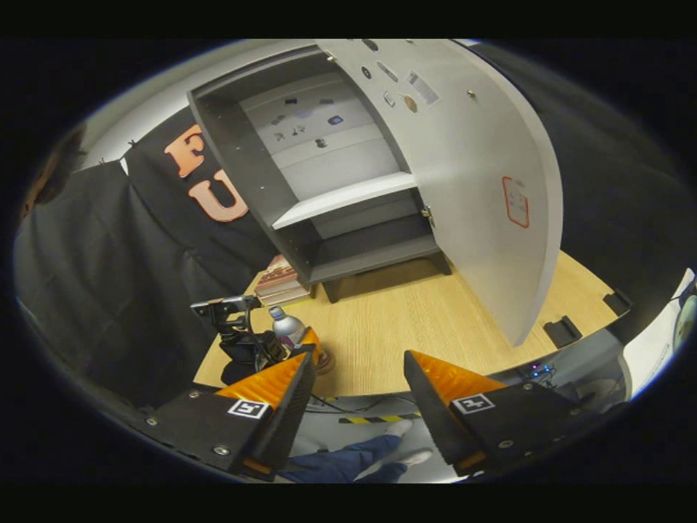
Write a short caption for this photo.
A robot gripper faces an open grey cabinet on a wooden table.
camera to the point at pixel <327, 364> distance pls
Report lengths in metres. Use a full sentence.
Looking through the camera, the point at pixel <327, 364> is about 0.529 metres away.
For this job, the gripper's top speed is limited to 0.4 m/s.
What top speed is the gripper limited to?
The gripper is limited to a top speed of 0.4 m/s.
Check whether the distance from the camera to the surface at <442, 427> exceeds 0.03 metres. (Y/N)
Y.
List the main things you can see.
Cabinet, wooden table, bottle, gripper fingers, dark fabric, large letters
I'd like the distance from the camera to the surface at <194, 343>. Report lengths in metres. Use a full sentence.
Along the camera's viewing axis, the surface at <194, 343> is 0.976 metres out.
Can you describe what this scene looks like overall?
A wide fisheye view shows a grey cabinet with its door open, standing on a light wooden table. Two orange and black gripper fingers reach in from the bottom, and dark fabric hangs behind the table. A bottle and some other items sit on the table to the left of the cabinet.
